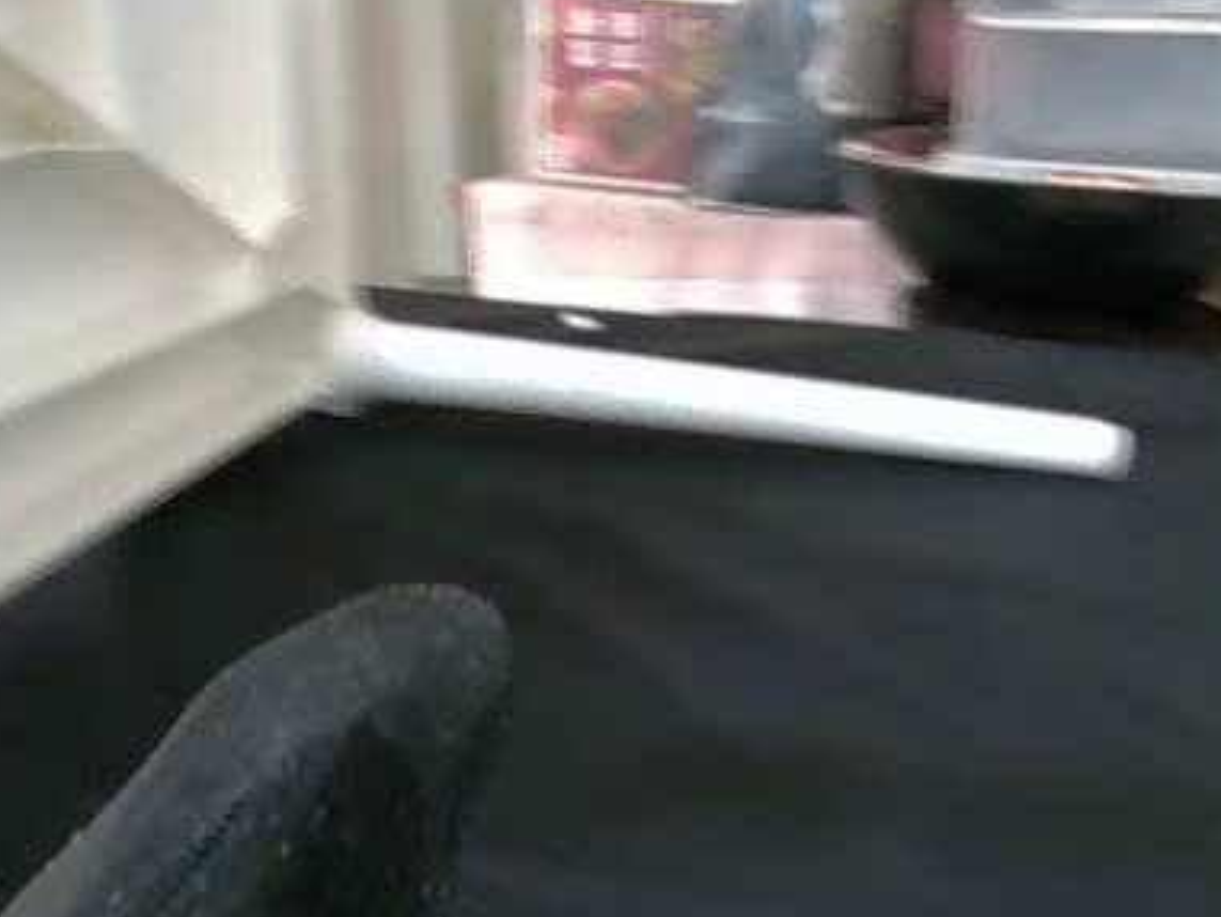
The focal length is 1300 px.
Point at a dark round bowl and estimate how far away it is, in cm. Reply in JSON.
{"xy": [1062, 242], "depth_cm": 84.4}
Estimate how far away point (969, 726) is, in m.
0.36
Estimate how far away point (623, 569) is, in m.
0.43
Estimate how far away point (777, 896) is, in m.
0.29
